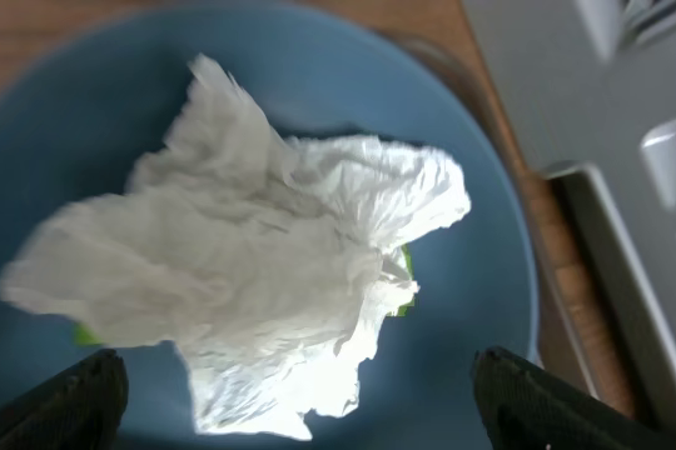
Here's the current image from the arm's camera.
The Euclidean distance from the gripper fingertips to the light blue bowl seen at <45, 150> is 11 cm.
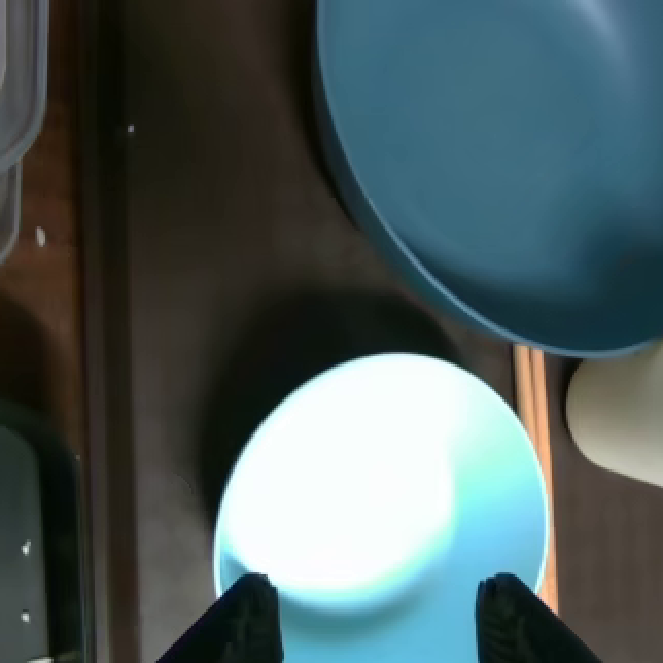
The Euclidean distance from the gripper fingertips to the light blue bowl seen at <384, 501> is 17 cm.
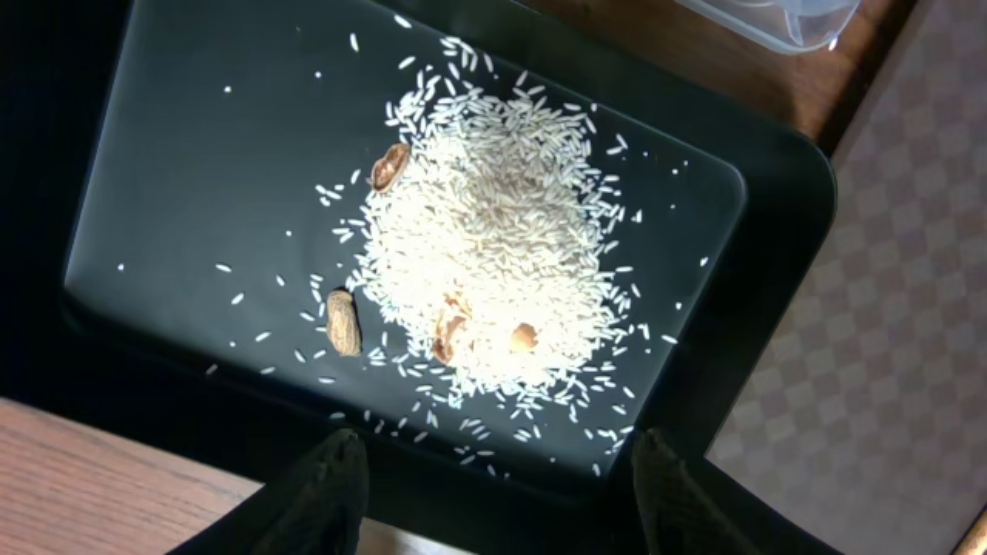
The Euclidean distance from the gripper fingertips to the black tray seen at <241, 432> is 14 cm.
